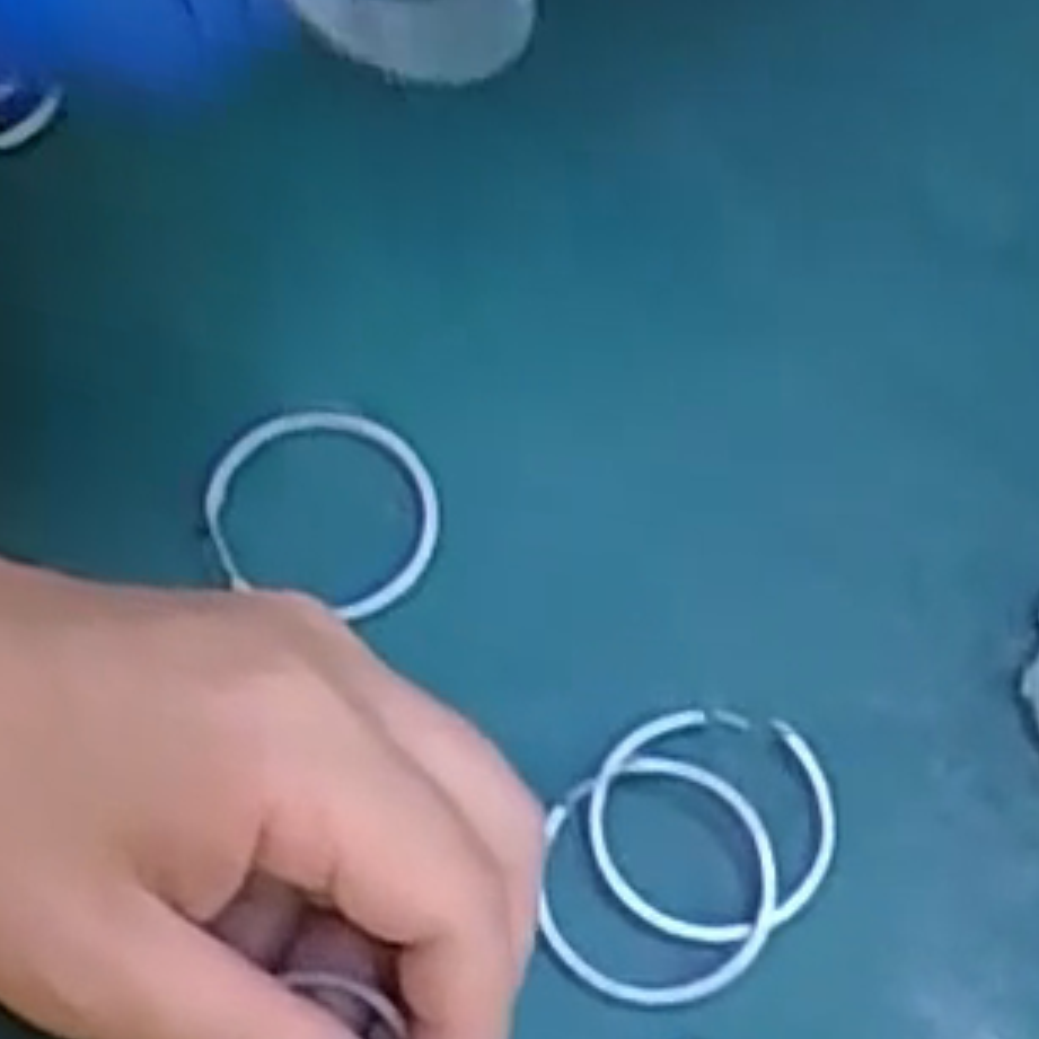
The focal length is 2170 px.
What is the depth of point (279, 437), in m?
0.380
